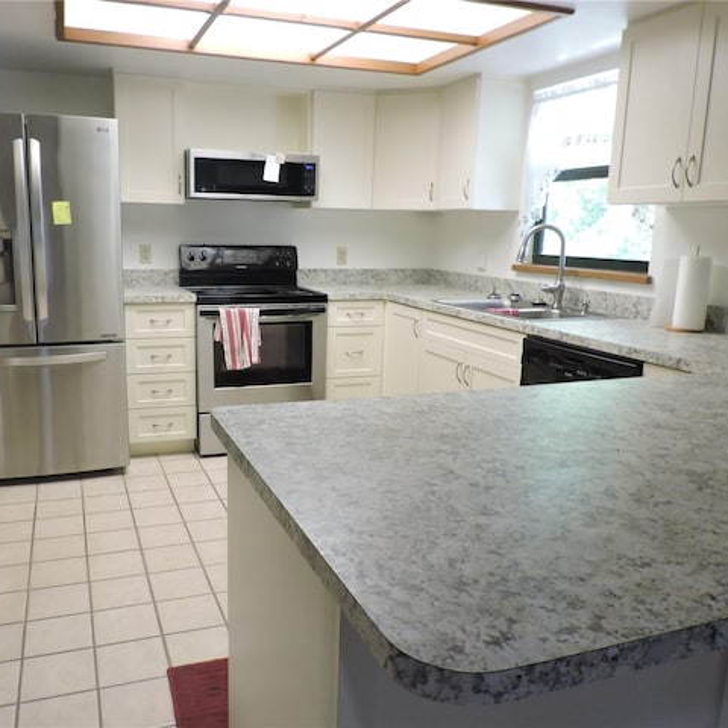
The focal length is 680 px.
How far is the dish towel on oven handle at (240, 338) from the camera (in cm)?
366.8
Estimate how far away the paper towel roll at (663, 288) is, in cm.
277.7
